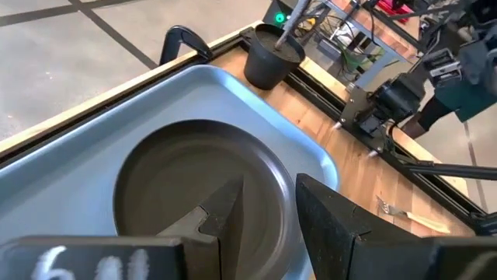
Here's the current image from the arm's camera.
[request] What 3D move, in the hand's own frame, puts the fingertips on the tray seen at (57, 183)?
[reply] 23.8cm to the left, 9.0cm down, 16.2cm forward.
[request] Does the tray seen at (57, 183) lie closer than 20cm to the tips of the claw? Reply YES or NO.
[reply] NO.
